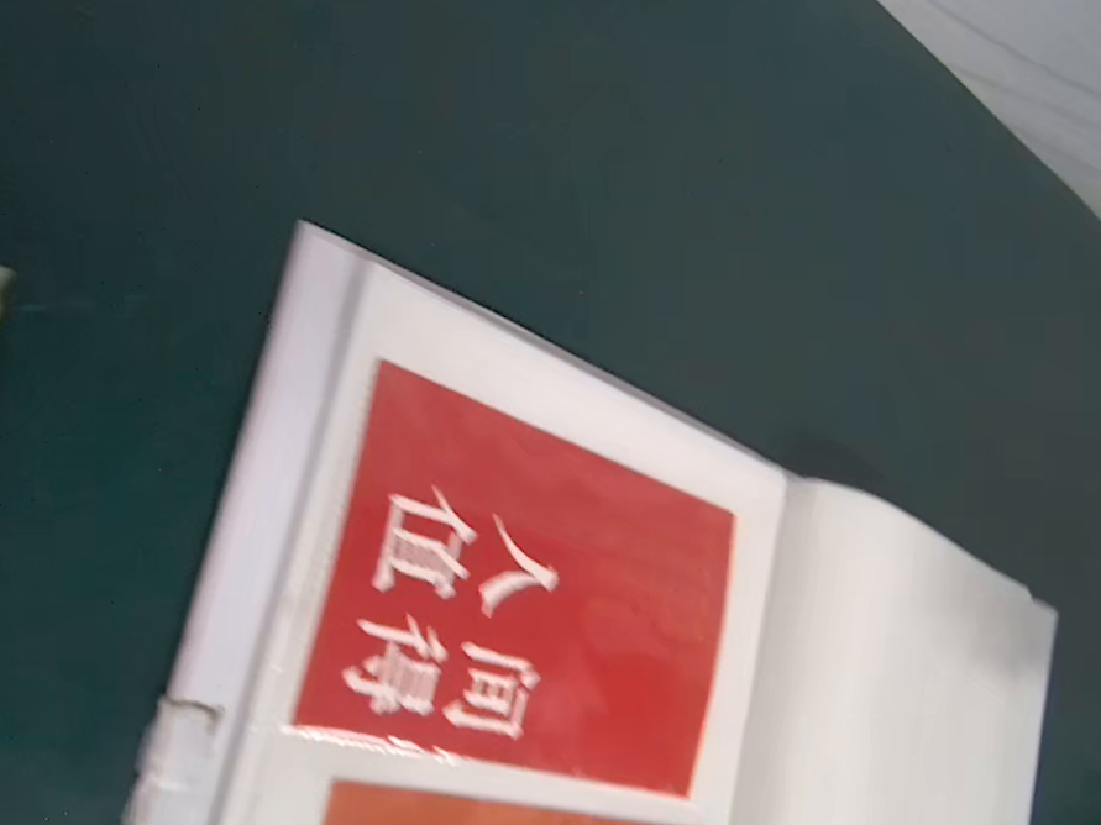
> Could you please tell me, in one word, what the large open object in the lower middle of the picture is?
Book
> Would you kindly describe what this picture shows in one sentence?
A slightly blurry, tilted view shows an open white book or album on a dark green surface, with a red panel bearing white Chinese characters and part of an orange panel below it.
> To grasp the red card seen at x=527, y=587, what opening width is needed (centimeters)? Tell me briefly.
Approximately 9 centimeters.
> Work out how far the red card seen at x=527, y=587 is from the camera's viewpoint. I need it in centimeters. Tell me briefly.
Roughly 24 centimeters.
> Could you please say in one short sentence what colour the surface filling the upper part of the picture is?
The surface is dark green.
